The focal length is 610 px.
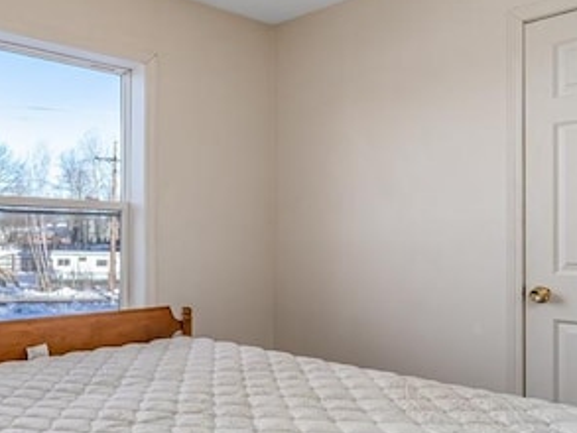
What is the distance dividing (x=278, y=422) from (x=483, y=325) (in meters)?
1.57

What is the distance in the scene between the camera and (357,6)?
342cm

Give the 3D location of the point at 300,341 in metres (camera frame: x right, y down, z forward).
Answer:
(0.05, 0.75, 3.60)

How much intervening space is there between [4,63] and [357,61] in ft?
5.98

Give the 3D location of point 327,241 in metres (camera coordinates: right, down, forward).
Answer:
(0.20, 0.15, 3.50)

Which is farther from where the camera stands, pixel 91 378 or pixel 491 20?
pixel 491 20

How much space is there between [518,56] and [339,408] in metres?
1.85

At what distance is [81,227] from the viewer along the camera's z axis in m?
2.94

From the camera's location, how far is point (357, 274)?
336 cm

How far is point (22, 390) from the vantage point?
5.93 feet

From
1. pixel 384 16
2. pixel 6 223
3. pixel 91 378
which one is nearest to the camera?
pixel 91 378

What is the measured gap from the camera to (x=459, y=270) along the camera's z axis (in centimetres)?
298

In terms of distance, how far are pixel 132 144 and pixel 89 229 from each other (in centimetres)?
51

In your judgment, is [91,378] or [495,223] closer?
[91,378]

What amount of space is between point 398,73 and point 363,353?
1467mm

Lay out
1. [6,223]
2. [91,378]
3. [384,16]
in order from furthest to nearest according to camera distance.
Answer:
[384,16], [6,223], [91,378]

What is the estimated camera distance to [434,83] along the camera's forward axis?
312 centimetres

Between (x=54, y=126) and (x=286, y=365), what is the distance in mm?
1610

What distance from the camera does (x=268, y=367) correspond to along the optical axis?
2.26 metres

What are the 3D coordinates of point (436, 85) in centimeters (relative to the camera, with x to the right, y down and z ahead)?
(69, -62, 311)

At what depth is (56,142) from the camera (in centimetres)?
286

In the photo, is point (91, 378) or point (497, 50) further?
point (497, 50)

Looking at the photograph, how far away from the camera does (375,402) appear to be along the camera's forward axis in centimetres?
183
